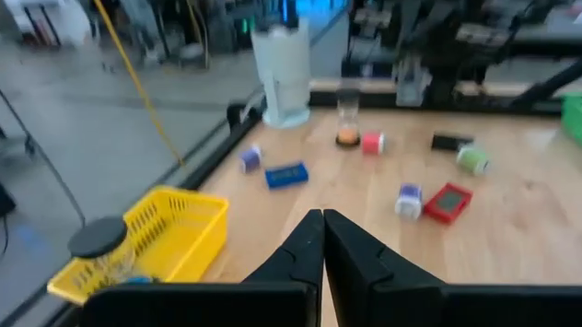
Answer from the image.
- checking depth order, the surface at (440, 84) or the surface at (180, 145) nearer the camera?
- the surface at (440, 84)
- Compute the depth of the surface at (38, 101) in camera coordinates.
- about 3.47 meters
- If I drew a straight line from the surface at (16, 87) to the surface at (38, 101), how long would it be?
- about 0.84 meters
